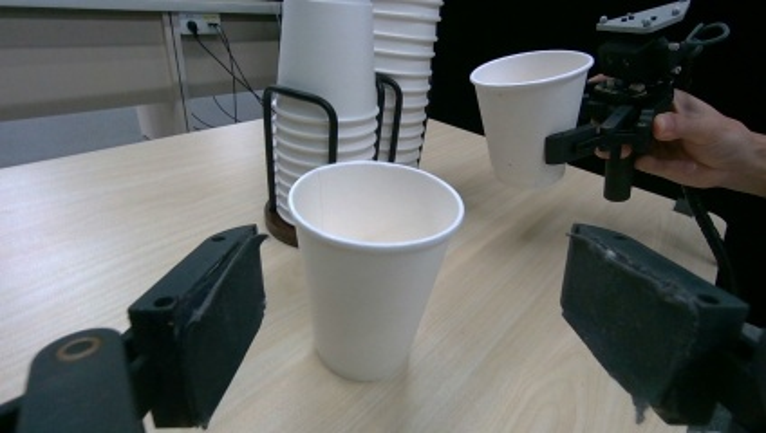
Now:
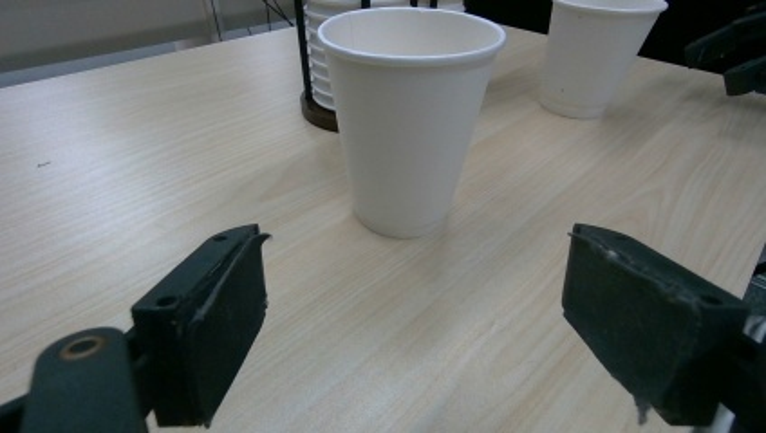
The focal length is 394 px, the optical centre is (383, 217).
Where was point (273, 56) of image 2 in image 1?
[239, 153]
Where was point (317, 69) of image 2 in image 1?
[281, 186]
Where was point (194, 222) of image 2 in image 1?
hidden
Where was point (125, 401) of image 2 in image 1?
on the gripper
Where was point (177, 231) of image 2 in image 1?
hidden
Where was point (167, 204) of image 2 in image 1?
hidden
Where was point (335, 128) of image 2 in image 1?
[297, 245]
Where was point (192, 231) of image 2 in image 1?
hidden
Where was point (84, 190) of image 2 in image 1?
[21, 319]
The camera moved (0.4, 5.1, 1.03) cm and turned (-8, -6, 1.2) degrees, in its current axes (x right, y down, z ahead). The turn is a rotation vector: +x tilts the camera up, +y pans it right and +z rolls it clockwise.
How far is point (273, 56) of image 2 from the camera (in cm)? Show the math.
In image 1: (239, 153)
Lens distortion: small
Without the rotation = (239, 153) rotated by (8, 6, -1.2) degrees = (279, 101)
Disparity in y = 101 - 56 = 45 px
Pixels from centre = 101 - 217 = -116 px
Depth = (focal length × move down - pixels from centre × move ahead) / disparity = (394 × 5.1 - (-116) × 1.03) / 45 = (2009.4 - (-119.48)) / 45 = 2128.88 / 45 = 47.3 cm
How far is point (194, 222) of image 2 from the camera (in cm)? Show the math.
In image 1: hidden, so can't triangulate
Depth ≈ 23.9 cm
